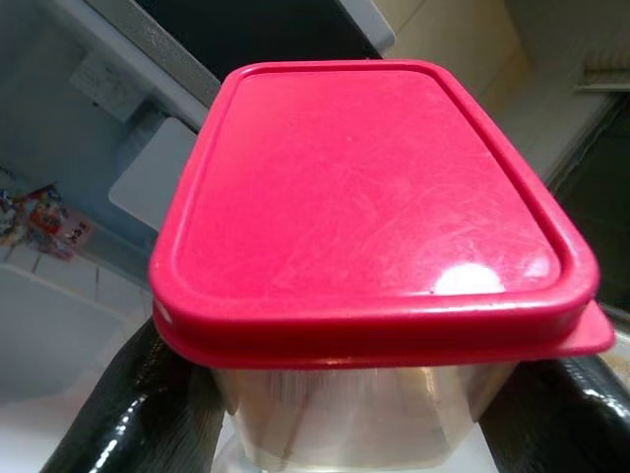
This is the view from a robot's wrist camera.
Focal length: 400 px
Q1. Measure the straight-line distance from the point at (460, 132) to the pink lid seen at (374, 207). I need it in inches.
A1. 1.0 in.

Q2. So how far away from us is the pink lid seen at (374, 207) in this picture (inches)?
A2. 2.4 in.

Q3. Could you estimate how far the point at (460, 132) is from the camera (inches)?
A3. 2.9 in.

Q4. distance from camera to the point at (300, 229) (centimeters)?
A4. 5.9 cm.

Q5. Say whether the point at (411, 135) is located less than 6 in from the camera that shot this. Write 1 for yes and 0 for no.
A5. 1

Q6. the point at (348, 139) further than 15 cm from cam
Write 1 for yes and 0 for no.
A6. 0

